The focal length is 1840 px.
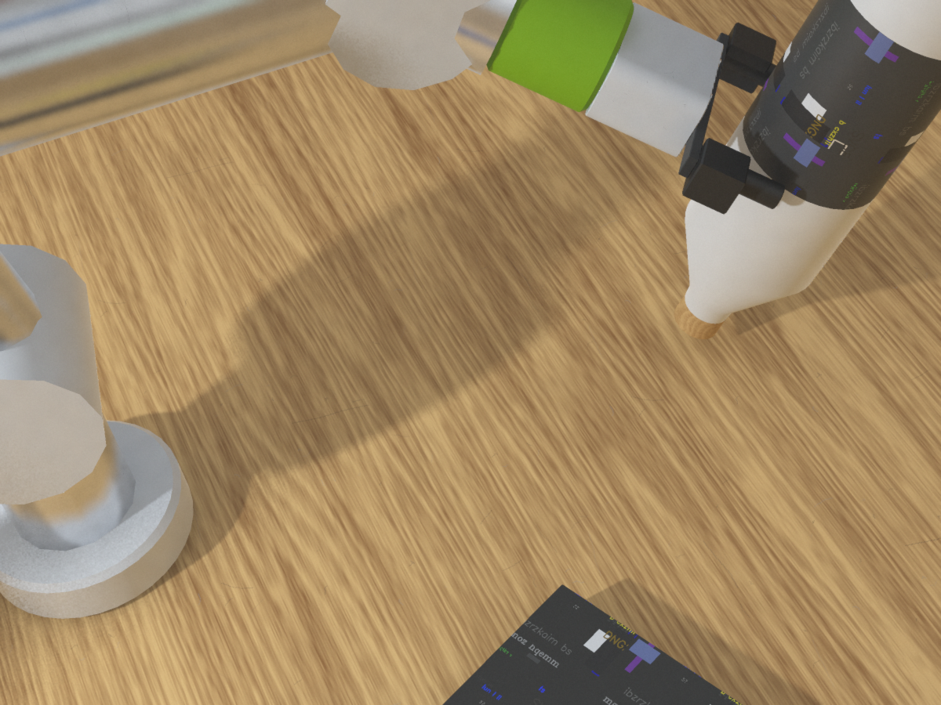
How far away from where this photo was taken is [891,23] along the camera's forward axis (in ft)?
3.068

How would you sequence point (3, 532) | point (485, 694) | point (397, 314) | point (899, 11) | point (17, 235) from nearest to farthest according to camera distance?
point (899, 11)
point (485, 694)
point (3, 532)
point (397, 314)
point (17, 235)

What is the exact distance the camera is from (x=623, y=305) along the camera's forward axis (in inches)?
47.56

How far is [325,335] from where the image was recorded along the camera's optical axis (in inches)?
48.62

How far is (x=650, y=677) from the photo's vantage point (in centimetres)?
98.7

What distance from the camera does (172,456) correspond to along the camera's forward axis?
3.746 feet

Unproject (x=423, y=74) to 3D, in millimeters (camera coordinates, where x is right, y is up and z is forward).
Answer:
(-26, 155, 1023)

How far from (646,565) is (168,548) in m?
0.288

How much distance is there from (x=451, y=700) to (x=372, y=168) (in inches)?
18.73

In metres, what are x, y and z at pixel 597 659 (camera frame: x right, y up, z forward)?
(0.069, -0.167, 1.000)

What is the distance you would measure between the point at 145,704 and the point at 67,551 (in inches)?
4.22

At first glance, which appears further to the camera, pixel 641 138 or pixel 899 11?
pixel 641 138

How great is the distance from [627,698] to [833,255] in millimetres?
370

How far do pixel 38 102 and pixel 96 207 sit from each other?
453 millimetres

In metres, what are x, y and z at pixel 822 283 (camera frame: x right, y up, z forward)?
(0.228, 0.044, 1.192)

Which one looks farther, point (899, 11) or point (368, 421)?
point (368, 421)

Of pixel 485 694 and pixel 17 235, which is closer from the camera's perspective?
pixel 485 694

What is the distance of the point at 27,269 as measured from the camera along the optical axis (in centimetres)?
103.5

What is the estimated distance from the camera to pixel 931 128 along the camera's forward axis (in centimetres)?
127.2

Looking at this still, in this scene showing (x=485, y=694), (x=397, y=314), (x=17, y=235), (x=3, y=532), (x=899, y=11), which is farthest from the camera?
(x=17, y=235)

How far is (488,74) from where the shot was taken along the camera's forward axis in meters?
1.391

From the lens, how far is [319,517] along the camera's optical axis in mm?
1131
